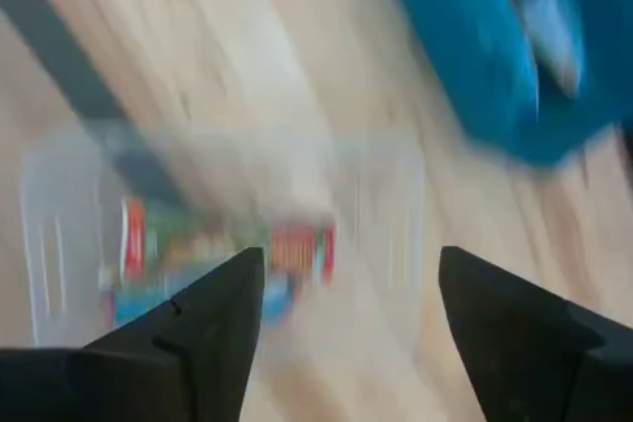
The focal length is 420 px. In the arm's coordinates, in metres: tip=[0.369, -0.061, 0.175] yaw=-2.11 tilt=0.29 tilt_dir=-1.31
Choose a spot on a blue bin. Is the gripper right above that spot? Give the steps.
Blue bin: pixel (524, 52)
Where the gripper would land: (275, 176)
Error right in the image ≈ 0.168 m
Error up in the image ≈ 0.085 m
Image right, in the arm's axes = (cos(yaw), sin(yaw)) = (cos(-2.11), sin(-2.11)) = (-0.513, -0.858)
Image up, in the arm's axes = (-sin(yaw), cos(yaw)) = (0.858, -0.513)
Move = error right * image right + error up * image up = 0.168 * (-0.513, -0.858) + 0.085 * (0.858, -0.513) = (-0.013, -0.188) m
Goal = tip + move = (0.369, -0.061) + (-0.013, -0.188) = (0.356, -0.249) m
Distance to move = sqrt((-0.013)^2 + (-0.188)^2) = 0.188 m
Lined up (within 0.02 m)? 0.188 >= 0.02, so no
